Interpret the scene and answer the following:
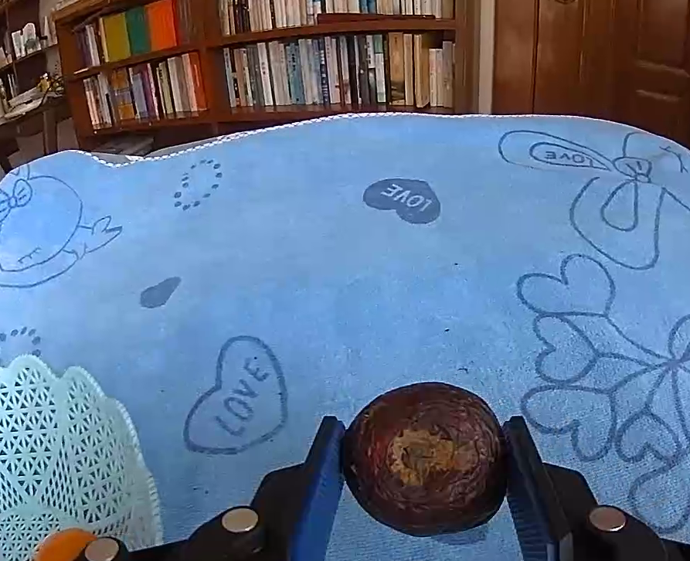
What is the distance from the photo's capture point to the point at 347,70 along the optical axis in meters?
1.31

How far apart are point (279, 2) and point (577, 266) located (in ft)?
4.33

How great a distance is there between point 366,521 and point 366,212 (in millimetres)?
260

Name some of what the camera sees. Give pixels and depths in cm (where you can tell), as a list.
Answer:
- orange fruit (59, 559)
- blue towel (426, 285): 30.6 cm
- dark brown wrinkled passion fruit (426, 459): 10.3 cm
- bookshelf (287, 30): 127.4 cm
- pale green lattice basket (1, 447)

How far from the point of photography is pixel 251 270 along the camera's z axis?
1.113ft

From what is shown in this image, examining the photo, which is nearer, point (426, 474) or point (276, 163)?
point (426, 474)

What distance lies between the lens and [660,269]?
0.29m

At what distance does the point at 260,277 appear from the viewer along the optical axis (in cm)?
33.1

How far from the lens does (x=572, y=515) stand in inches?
2.87

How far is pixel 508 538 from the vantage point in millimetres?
168

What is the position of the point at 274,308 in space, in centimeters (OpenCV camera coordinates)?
(-4.5, 1.8, 30.3)

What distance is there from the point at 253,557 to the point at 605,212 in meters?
0.39

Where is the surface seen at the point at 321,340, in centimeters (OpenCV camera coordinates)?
(-1.4, 3.5, 27.7)

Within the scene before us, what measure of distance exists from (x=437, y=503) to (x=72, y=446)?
0.636 feet

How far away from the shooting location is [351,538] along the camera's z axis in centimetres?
17.8

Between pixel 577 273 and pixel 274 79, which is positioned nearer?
pixel 577 273

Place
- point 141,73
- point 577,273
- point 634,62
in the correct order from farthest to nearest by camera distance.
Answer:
point 141,73 → point 634,62 → point 577,273

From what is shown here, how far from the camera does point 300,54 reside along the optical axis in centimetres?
133.0
